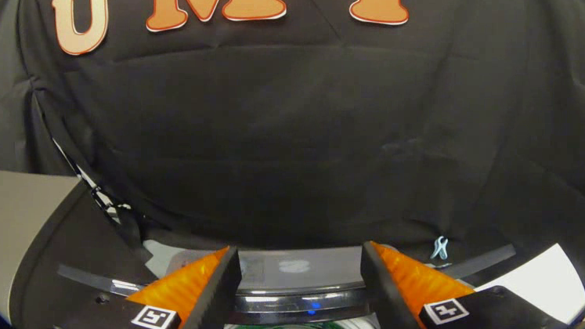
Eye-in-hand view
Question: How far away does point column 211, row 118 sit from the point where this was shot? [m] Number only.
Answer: 0.713

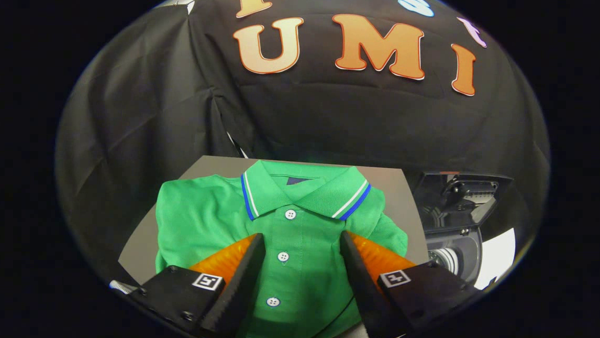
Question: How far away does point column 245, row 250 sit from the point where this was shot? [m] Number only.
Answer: 0.114

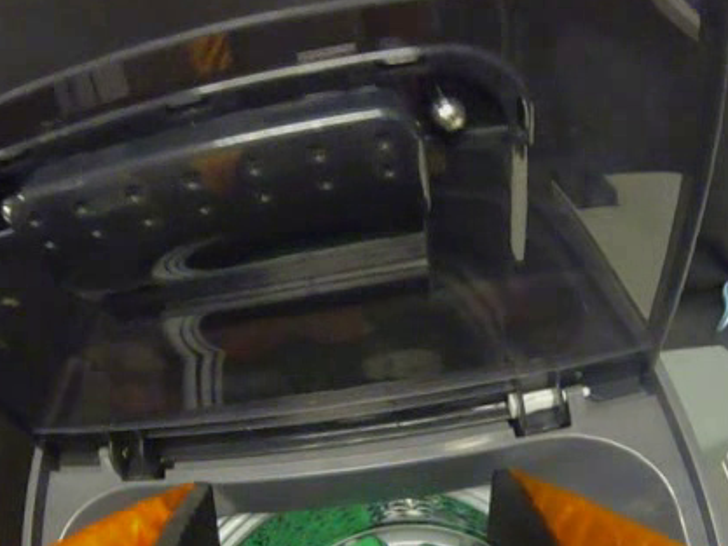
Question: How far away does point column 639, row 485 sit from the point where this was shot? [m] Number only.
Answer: 0.254

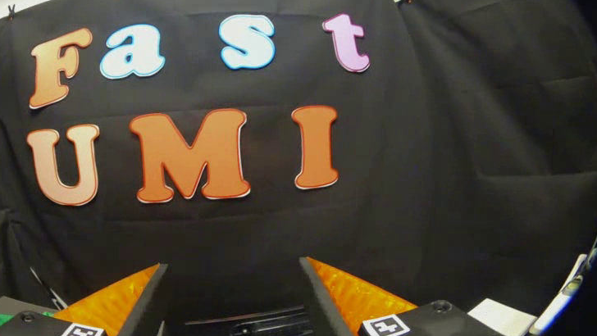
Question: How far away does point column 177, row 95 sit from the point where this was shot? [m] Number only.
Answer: 0.747

